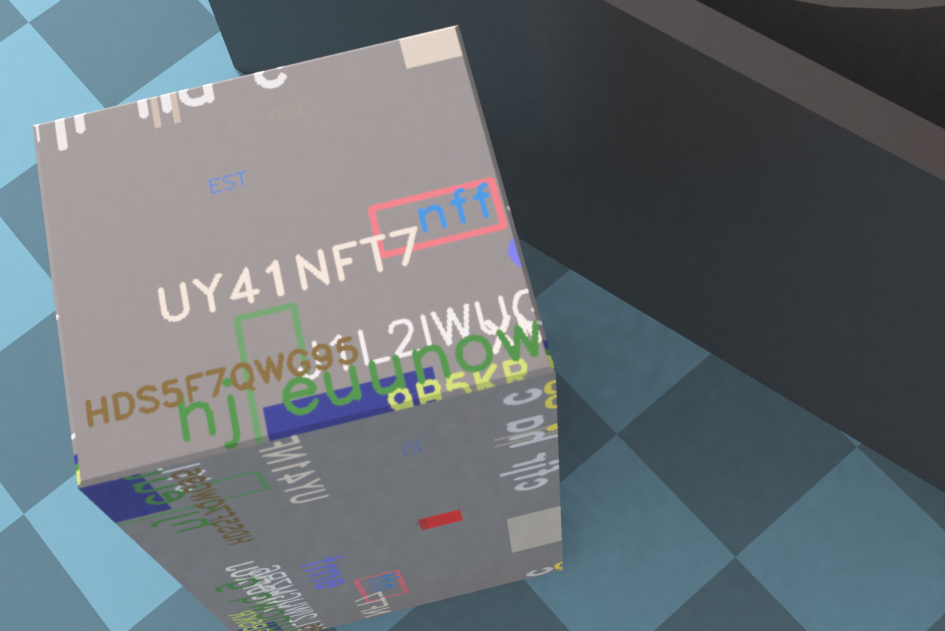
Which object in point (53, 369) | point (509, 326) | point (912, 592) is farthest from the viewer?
point (53, 369)

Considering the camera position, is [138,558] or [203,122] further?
[138,558]

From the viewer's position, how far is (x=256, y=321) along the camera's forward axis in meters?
0.228

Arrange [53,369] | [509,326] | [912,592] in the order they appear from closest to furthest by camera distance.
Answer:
[509,326], [912,592], [53,369]

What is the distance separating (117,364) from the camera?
0.227m

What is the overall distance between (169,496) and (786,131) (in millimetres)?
124

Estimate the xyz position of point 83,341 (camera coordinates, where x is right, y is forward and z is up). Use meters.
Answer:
(-0.062, 0.229, -0.004)

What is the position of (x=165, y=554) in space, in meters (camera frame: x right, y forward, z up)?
(-0.055, 0.258, -0.043)

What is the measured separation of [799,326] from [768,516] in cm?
5.1

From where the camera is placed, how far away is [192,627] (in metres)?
0.338

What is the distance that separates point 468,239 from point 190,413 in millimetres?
52

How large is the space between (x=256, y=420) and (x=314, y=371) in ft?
0.038

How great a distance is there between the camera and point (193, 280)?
232 mm

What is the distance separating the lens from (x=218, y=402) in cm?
22.3

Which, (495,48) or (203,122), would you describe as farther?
(495,48)

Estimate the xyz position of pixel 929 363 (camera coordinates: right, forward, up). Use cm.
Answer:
(9.3, 29.3, -1.0)

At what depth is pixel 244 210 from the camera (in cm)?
23.6

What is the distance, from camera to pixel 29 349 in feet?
1.216

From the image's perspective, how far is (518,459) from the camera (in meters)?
0.256

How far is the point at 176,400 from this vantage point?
0.224 metres

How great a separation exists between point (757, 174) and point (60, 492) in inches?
7.43

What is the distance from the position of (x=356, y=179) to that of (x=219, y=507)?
0.196 ft
